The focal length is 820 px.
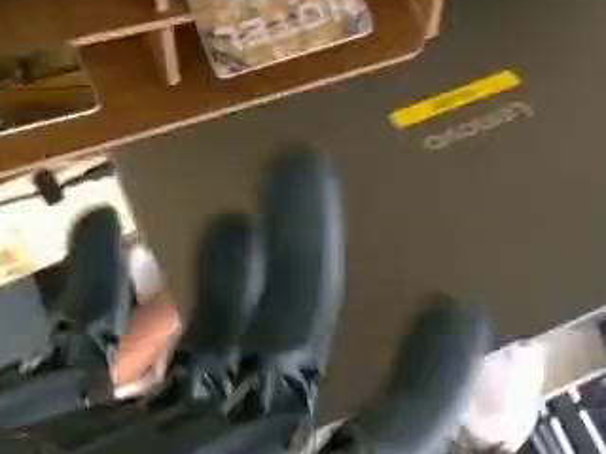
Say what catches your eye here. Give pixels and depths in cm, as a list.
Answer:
- patterned card (277, 10): 26.4 cm

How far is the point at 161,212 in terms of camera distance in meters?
0.42

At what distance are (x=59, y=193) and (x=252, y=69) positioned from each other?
33.4cm

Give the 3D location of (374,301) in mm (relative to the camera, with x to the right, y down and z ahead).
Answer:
(32, 34, 367)

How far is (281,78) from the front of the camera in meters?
0.28

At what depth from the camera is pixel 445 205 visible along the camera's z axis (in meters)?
0.40

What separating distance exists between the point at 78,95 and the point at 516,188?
9.47 inches

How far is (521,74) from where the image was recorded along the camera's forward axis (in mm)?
454

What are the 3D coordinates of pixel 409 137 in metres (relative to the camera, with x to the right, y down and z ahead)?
(0.056, -0.046, 0.431)

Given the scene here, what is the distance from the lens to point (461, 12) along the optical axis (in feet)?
1.62

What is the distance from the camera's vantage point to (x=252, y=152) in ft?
1.43

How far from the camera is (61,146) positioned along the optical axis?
0.860 feet

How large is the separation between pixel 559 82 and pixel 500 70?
0.03 m

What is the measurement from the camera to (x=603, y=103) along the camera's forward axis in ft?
1.42
